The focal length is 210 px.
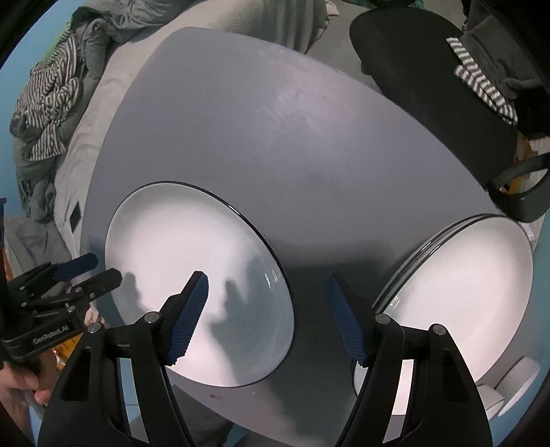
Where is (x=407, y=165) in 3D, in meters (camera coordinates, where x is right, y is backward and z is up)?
(0.096, -0.117, 0.038)

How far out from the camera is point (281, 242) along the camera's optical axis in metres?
0.145

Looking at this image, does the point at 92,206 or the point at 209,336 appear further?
the point at 92,206

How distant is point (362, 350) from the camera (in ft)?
0.205

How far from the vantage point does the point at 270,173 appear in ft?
0.461

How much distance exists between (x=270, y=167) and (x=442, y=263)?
13.5cm

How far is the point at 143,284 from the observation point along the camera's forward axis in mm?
168

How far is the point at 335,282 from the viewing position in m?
0.102

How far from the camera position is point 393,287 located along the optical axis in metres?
0.094

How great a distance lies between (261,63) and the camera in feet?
0.427

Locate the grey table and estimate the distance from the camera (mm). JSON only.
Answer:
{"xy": [275, 138], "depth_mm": 136}

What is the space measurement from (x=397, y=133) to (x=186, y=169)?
6.24 inches

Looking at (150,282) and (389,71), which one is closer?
(150,282)

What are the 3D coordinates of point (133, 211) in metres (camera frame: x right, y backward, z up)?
(-0.103, -0.141, 0.008)

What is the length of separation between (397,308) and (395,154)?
0.104 m

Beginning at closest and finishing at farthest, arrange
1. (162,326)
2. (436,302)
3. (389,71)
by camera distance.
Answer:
(162,326) → (436,302) → (389,71)

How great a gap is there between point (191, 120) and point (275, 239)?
4.50 inches

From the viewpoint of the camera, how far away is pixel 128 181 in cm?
17.2
